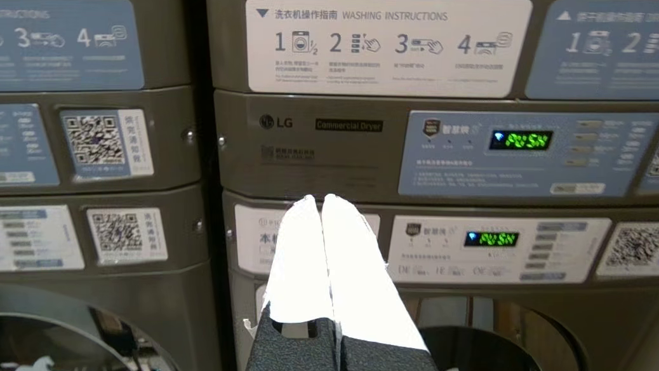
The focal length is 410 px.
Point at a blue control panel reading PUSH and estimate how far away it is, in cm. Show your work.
Pixel: (480, 155)
Edges: (403, 153), (642, 155)
Apparent span = sqrt((642 - 403)**2 + (155 - 153)**2) = 239 px
Physical span ~ 28.7 cm
Depth = focal length * physical span / apparent span = 410 * 28.7 / 239 = 49.2 cm
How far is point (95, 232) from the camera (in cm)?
57.7
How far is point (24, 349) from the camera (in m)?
0.700
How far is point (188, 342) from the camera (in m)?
0.697
